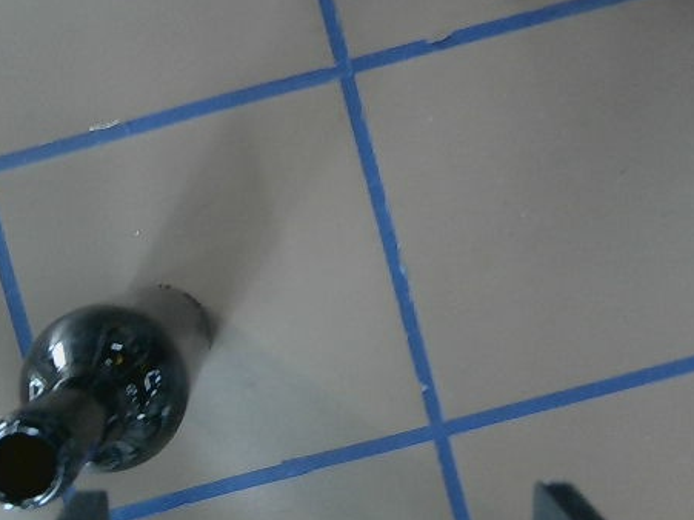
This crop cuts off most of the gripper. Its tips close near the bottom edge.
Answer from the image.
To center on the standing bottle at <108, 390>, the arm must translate left.
